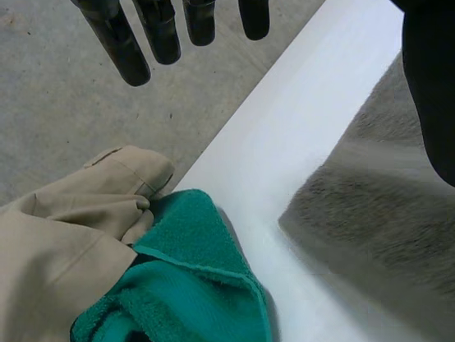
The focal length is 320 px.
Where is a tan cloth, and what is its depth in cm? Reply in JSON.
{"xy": [66, 233], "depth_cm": 23.6}
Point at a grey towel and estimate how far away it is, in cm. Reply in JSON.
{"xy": [435, 250], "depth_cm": 18.8}
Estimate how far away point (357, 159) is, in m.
0.28
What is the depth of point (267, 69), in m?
0.71
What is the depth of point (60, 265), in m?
0.22
